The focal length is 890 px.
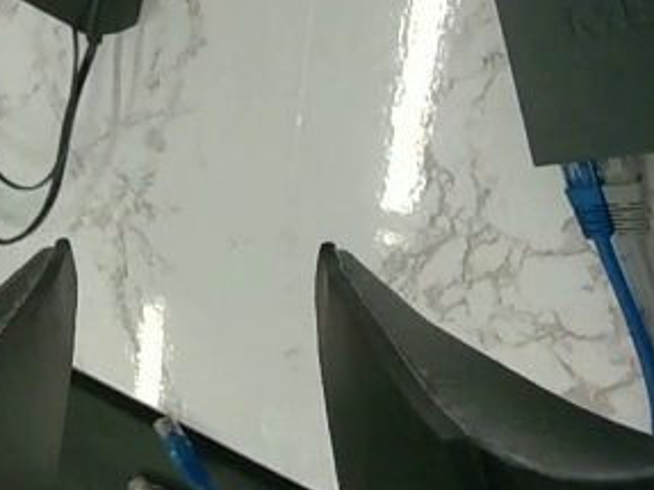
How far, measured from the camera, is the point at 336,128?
0.41 metres

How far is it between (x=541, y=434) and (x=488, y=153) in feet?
1.01

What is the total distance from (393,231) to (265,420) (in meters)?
0.14

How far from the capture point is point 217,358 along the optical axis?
1.615ft

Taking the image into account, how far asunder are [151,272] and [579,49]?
0.27m

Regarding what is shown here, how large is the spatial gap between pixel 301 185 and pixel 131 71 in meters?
0.11

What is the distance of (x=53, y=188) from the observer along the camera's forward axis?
457mm

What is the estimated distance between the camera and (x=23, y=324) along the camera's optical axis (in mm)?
106

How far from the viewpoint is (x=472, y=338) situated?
41.5 centimetres

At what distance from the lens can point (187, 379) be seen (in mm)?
509

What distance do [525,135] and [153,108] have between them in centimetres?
18.7

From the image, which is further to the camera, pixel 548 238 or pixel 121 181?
pixel 121 181

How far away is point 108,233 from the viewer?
496mm

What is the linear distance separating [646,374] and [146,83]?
0.859 ft

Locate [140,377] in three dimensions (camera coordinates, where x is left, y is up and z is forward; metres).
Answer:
(0.111, -0.077, 0.526)

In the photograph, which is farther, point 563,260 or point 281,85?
point 281,85

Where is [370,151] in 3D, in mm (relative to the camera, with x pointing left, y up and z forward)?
(-18, 42, 402)

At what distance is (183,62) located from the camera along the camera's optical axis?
1.407ft

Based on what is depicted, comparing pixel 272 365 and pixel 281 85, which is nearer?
pixel 281 85

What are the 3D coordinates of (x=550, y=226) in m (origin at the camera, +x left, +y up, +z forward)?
(-0.089, 0.008, 0.379)

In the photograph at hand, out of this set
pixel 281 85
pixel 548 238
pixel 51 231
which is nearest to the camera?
pixel 548 238

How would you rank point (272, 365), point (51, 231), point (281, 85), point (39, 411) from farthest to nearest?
1. point (51, 231)
2. point (272, 365)
3. point (281, 85)
4. point (39, 411)

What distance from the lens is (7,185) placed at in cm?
52.0
